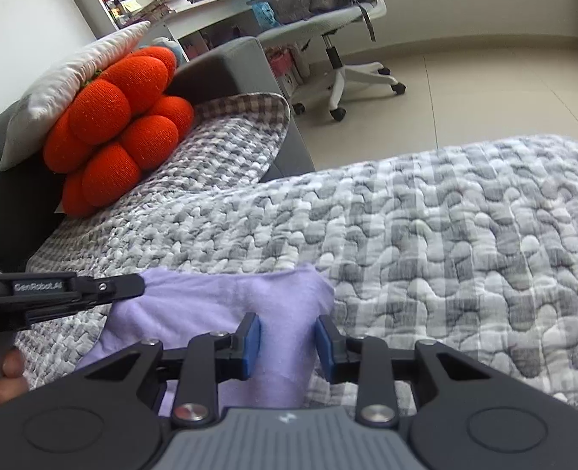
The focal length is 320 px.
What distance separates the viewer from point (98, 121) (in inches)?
19.07

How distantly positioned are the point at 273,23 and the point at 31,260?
63.77 inches

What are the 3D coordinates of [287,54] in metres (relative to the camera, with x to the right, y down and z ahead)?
(-0.007, -1.130, 1.774)

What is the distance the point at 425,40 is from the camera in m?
1.575

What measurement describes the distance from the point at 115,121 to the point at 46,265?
33.2cm

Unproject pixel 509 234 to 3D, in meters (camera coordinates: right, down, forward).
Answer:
(0.141, -0.001, 0.168)

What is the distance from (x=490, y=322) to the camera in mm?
138

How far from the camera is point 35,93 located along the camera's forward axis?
419 millimetres

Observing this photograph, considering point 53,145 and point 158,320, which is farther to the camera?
point 53,145

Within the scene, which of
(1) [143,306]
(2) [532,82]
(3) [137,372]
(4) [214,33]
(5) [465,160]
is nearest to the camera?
(3) [137,372]

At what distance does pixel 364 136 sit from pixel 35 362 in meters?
1.205

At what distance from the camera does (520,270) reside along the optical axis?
14.9 centimetres

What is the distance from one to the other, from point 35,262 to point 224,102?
57.6cm

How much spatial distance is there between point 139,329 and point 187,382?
13.7 centimetres

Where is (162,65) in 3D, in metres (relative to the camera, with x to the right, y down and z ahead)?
(-0.259, -0.351, 0.552)

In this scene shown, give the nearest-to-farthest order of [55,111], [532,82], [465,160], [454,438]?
[454,438]
[465,160]
[55,111]
[532,82]

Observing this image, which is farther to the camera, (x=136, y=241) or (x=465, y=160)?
(x=136, y=241)

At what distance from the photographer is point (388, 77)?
130.1 centimetres

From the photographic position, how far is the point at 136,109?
0.547 meters

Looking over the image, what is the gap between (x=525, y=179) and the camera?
19.2 cm

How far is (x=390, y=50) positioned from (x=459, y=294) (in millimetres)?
2041

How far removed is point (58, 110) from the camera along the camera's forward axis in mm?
470
